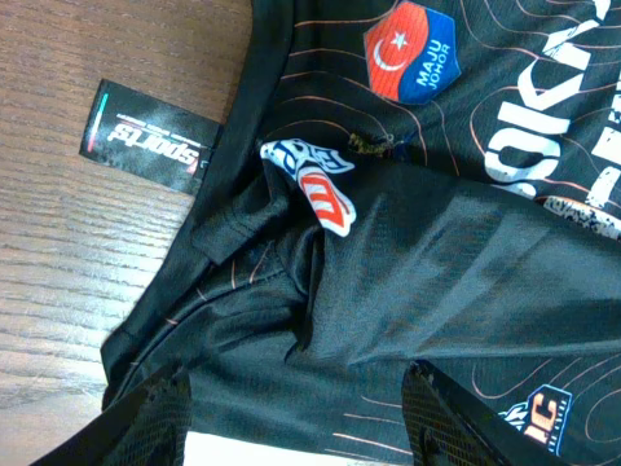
- Compute the depth of the surface at x=537, y=317 in camera coordinates. Report lengths in centimeters. Number only.
= 17.7
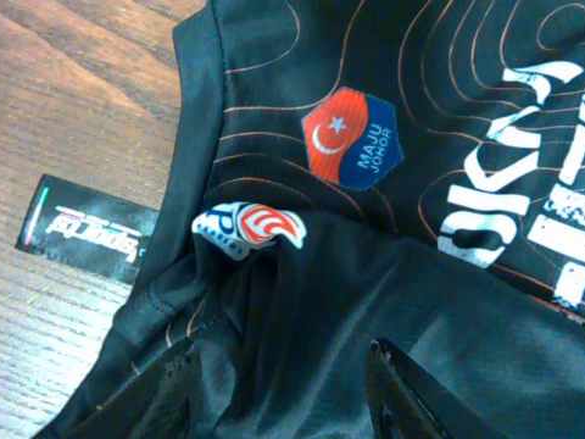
- Compute the depth of the surface at x=456, y=126 in camera coordinates. Report lengths in centimeters. Number only.
= 16.1
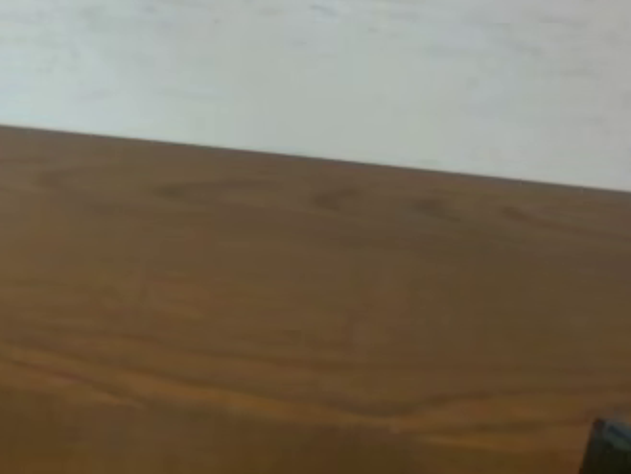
- Compute the depth of the surface at x=158, y=198 in camera coordinates. Report lengths in centimeters. Number only.
= 50.5
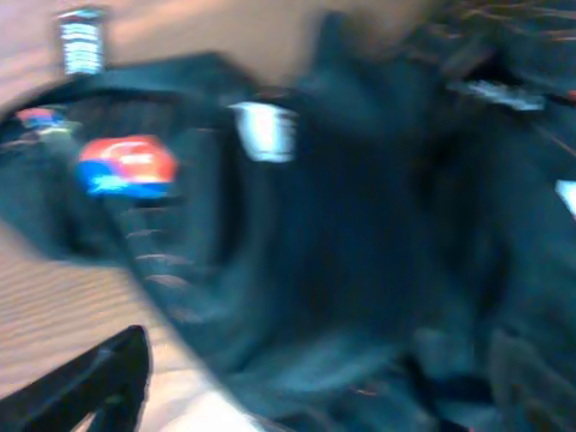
- Compute the depth of the surface at x=429, y=318 in camera coordinates. Report lengths in centimeters. Number only.
= 15.8
